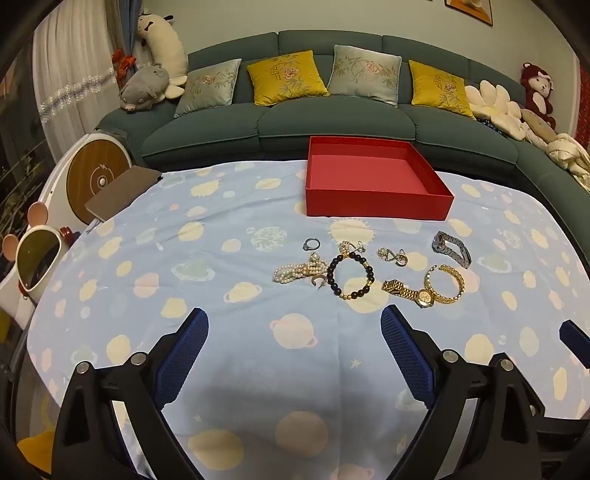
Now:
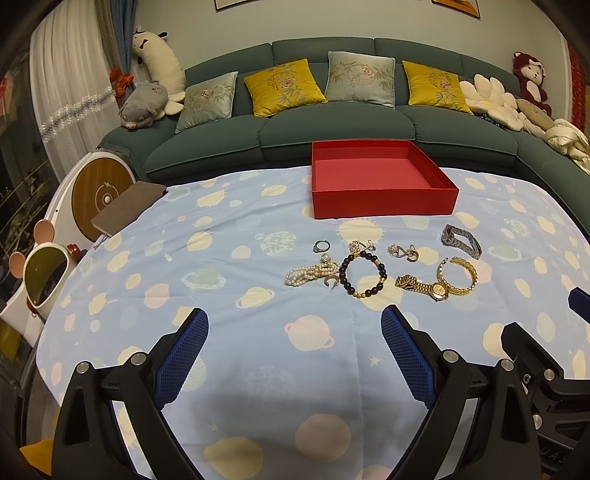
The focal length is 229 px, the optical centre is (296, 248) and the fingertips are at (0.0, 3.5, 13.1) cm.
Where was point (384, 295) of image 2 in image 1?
[370, 298]
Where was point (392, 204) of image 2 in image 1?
[385, 206]
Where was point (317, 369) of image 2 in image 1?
[299, 367]
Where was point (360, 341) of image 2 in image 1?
[342, 342]
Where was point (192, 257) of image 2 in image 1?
[183, 247]
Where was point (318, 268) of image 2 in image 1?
[306, 267]
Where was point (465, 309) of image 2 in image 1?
[449, 317]
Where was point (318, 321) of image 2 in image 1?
[303, 320]
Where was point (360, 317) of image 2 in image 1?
[344, 319]
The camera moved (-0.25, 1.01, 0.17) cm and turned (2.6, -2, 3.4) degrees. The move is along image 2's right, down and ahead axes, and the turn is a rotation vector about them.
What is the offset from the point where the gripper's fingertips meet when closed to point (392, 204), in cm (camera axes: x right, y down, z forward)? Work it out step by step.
Same point in image 1: (385, 206)
Lens distortion: small
Corrected for the turn = (385, 206) rotated by (-2.6, 2, -3.4) degrees = (391, 211)
Disparity in y = 211 - 204 = 7 px, too small to triangulate
Estimated depth ~ 31.8 cm
Right of the camera ~ 14.4 cm
Down from the camera ~ -6.6 cm
From the fingertips = (right, down, depth) - fingertips = (14.4, -6.6, 31.8) - (0.0, 3.5, 13.1) = (14.4, -10.1, 18.7) cm
If I closed now, would that point be between the fingertips? no
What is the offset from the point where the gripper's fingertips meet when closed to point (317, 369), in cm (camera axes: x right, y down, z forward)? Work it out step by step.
Same point in image 1: (299, 367)
Lens distortion: large, but it mostly cancels out here
Corrected for the turn = (299, 367) rotated by (-2.6, 2, -3.4) degrees = (315, 380)
Disparity in y = 380 - 369 = 11 px
Pixels from centre = 380 - 248 = 132 px
Depth = (focal length * move down - pixels from centre * move ahead) / disparity = (229 * 1.01 - 132 * 0.17) / 11 = (231.29 - 22.44) / 11 = 208.85 / 11 = 19.0 cm
Right of the camera ~ 1.9 cm
Down from the camera ~ 11.2 cm
From the fingertips = (right, down, depth) - fingertips = (1.9, 11.2, 19.0) - (0.0, 3.5, 13.1) = (1.9, 7.7, 5.9) cm
If I closed now, would that point be between the fingertips? no
